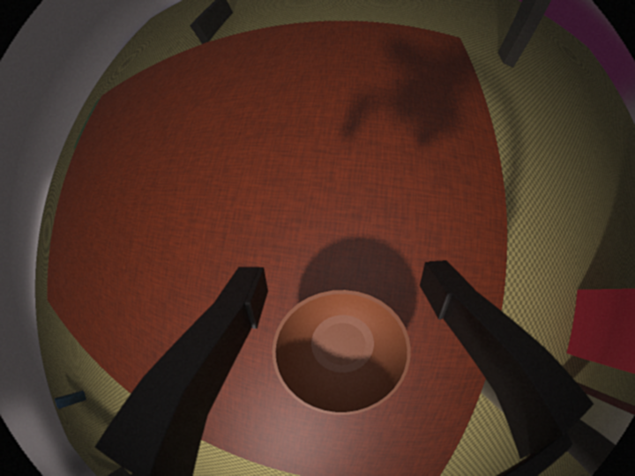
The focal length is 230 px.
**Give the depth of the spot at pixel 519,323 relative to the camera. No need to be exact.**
0.67 m

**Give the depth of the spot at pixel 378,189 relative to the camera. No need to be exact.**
0.23 m

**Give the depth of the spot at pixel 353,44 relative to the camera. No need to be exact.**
0.28 m

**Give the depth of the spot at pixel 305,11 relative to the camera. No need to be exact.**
1.17 m

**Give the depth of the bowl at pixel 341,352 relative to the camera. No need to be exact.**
0.21 m

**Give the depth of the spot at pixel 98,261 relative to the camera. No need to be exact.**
0.29 m

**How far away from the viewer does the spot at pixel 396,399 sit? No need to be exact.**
0.19 m

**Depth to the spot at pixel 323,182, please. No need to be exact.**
0.24 m

